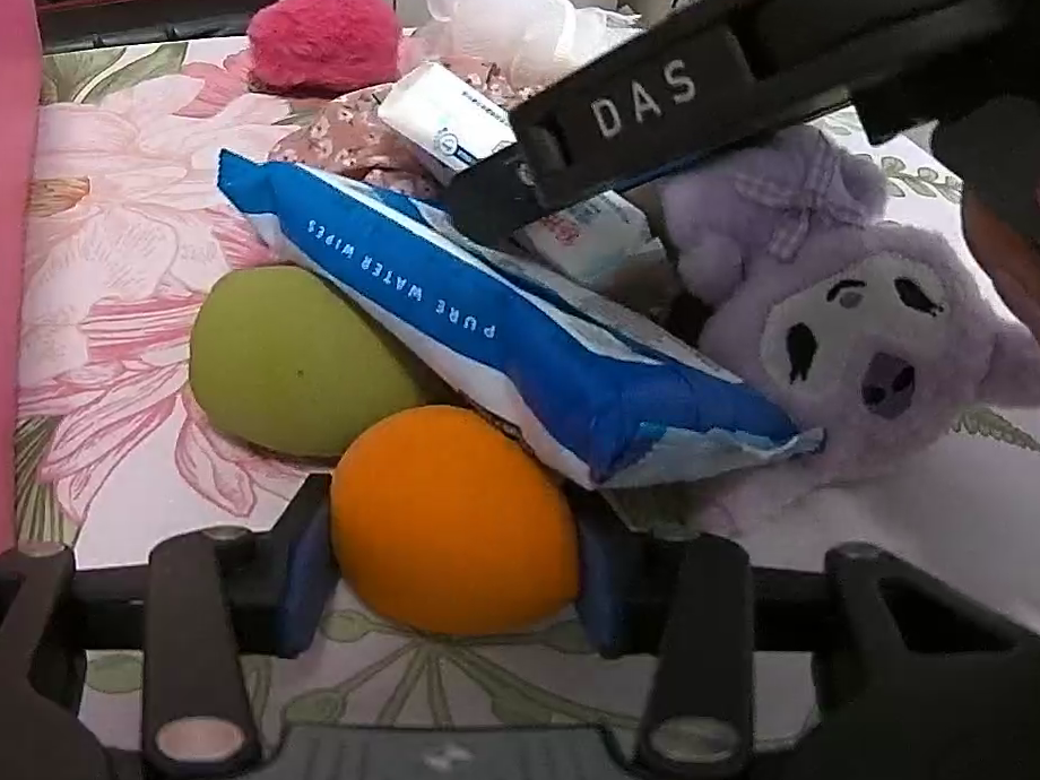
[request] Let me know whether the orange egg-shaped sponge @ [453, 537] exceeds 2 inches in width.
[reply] no
